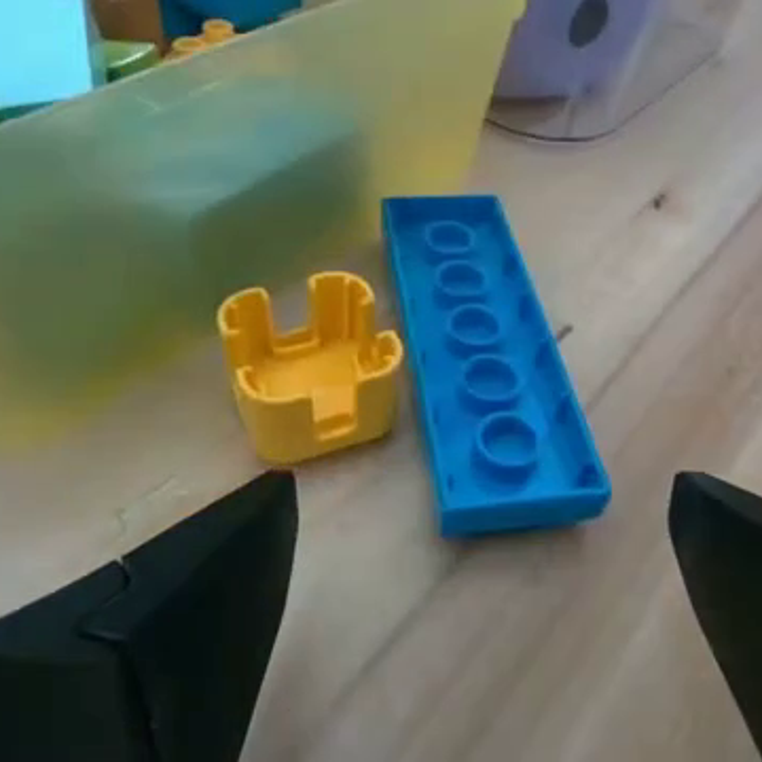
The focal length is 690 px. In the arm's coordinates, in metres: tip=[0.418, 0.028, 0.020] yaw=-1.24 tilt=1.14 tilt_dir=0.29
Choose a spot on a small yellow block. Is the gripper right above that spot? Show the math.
Small yellow block: pixel (307, 369)
Where the gripper would land: (469, 591)
Offset right in the picture: about -0.036 m
Offset up in the picture: about 0.044 m
Picture right, in the arm's axes = (cos(yaw), sin(yaw)) = (cos(-1.24), sin(-1.24)) = (0.325, -0.946)
Picture up, in the arm's axes = (-sin(yaw), cos(yaw)) = (0.946, 0.325)
Move = offset right * picture right + offset up * picture up = -0.036 * (0.325, -0.946) + 0.044 * (0.946, 0.325) = (0.030, 0.048) m
Goal = tip + move = (0.418, 0.028) + (0.030, 0.048) = (0.448, 0.076) m
Length of the move = sqrt(0.030^2 + 0.048^2) = 0.057 m
Lined up (within 0.02 m)? 0.057 >= 0.02, so no
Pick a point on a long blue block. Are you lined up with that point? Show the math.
Long blue block: pixel (494, 396)
Where the gripper would land: (469, 591)
Offset right in the picture: about 0.005 m
Offset up in the picture: about 0.039 m
Picture right, in the arm's axes = (cos(yaw), sin(yaw)) = (cos(-1.24), sin(-1.24)) = (0.325, -0.946)
Picture up, in the arm's axes = (-sin(yaw), cos(yaw)) = (0.946, 0.325)
Move = offset right * picture right + offset up * picture up = 0.005 * (0.325, -0.946) + 0.039 * (0.946, 0.325) = (0.039, 0.008) m
Goal = tip + move = (0.418, 0.028) + (0.039, 0.008) = (0.457, 0.036) m
Length of the move = sqrt(0.039^2 + 0.008^2) = 0.040 m
Lined up (within 0.02 m)? 0.040 >= 0.02, so no
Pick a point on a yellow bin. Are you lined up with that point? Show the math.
Yellow bin: pixel (130, 233)
Where the gripper would land: (469, 591)
Offset right in the picture: about -0.068 m
Offset up in the picture: about 0.046 m
Picture right, in the arm's axes = (cos(yaw), sin(yaw)) = (cos(-1.24), sin(-1.24)) = (0.325, -0.946)
Picture up, in the arm's axes = (-sin(yaw), cos(yaw)) = (0.946, 0.325)
Move = offset right * picture right + offset up * picture up = -0.068 * (0.325, -0.946) + 0.046 * (0.946, 0.325) = (0.021, 0.079) m
Goal = tip + move = (0.418, 0.028) + (0.021, 0.079) = (0.439, 0.107) m
Length of the move = sqrt(0.021^2 + 0.079^2) = 0.082 m
Lined up (within 0.02 m)? 0.082 >= 0.02, so no
